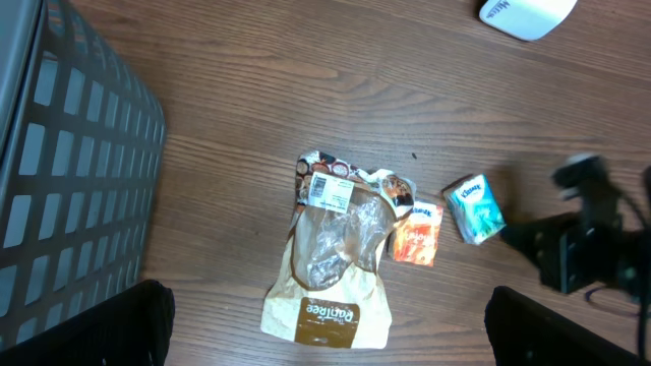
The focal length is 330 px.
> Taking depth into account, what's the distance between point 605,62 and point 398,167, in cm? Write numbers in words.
thirty-three centimetres
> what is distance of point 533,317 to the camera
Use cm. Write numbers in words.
eight centimetres
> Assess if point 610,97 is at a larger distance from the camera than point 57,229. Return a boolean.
true
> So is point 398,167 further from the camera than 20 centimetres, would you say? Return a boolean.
true
